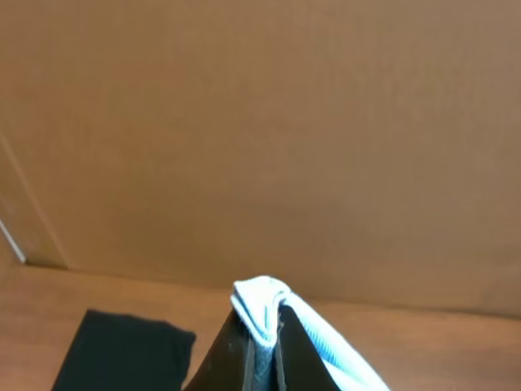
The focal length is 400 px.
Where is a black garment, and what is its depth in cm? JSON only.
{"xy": [126, 363], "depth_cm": 64.9}
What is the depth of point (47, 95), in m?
0.507
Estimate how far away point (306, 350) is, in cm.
6.9
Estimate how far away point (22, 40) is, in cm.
45.8
